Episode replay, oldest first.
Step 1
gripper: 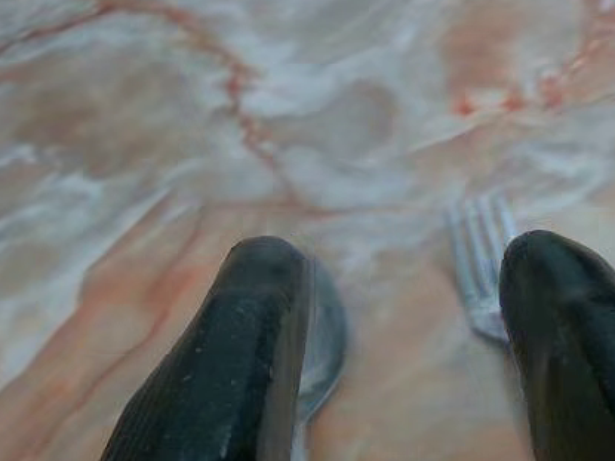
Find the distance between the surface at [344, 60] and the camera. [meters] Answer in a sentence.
The camera is 0.34 meters from the surface at [344, 60].

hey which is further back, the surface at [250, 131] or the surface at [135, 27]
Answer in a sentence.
The surface at [135, 27] lies farther out.

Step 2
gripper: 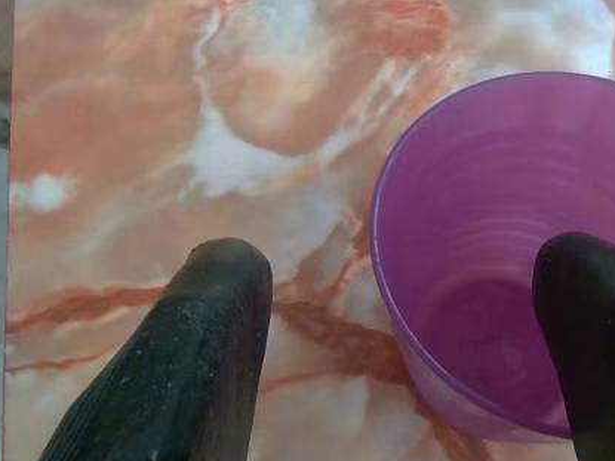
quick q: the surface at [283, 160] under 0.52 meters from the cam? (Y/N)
Y

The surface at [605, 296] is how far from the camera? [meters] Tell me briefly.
Depth: 0.08 meters.

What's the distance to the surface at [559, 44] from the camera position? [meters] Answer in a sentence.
I'd say 0.23 meters.

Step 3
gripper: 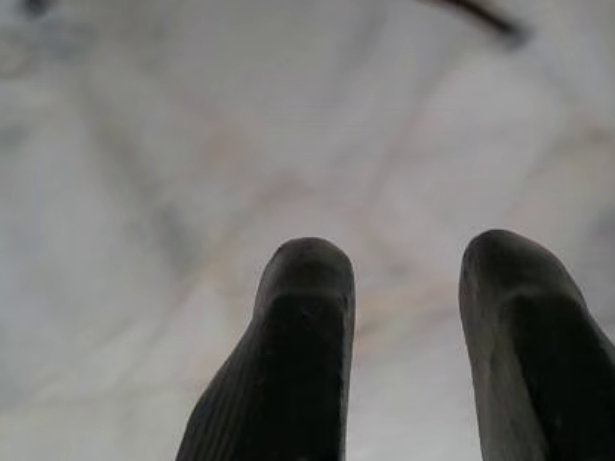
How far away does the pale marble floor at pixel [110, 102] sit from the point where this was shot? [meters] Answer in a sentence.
It's about 0.82 meters away.

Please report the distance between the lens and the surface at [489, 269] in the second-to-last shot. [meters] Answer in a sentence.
I'd say 0.18 meters.

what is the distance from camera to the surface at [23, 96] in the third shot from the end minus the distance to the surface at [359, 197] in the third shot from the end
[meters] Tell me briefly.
0.15 meters farther.

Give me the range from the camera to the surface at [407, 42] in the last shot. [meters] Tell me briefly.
Looks like 0.76 meters.

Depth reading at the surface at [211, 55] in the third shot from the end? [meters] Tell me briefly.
Roughly 0.38 meters from the viewpoint.

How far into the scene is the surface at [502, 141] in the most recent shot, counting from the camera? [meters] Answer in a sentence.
I'd estimate 0.71 meters.

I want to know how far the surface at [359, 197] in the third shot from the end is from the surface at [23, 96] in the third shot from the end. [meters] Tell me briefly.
Around 0.26 meters, point to point.

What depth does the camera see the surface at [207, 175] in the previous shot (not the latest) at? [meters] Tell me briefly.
About 0.22 meters from the camera.

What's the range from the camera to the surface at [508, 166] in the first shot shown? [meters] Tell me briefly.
Approximately 0.24 meters.

